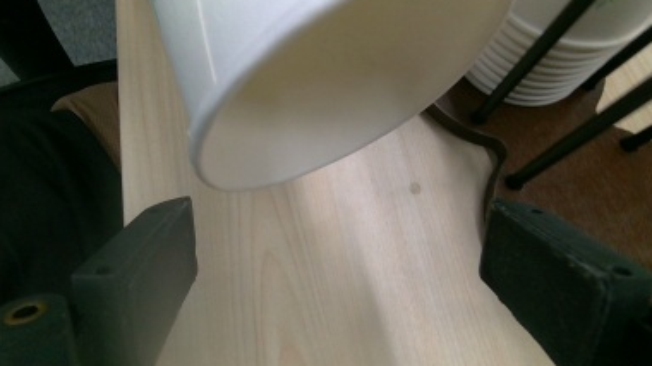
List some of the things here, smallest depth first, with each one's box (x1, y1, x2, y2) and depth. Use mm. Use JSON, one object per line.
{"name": "white paper cup", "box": [499, 17, 631, 58], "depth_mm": 158}
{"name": "white paper cup", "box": [484, 45, 613, 76], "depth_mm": 171}
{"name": "white paper cup", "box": [479, 50, 575, 89], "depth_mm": 174}
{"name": "white paper cup", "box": [470, 58, 582, 96], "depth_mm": 183}
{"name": "white paper cup", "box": [465, 70, 564, 107], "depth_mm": 193}

